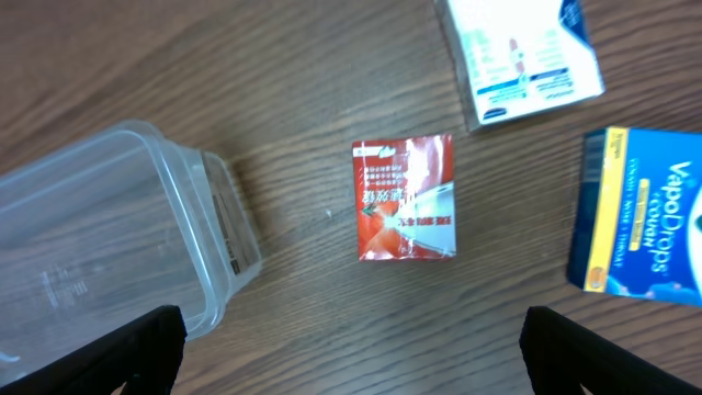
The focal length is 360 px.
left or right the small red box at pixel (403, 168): Right
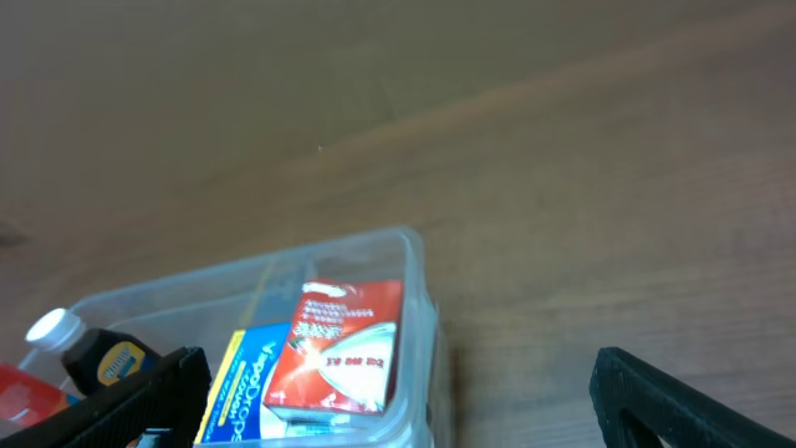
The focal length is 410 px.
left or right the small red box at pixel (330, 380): Left
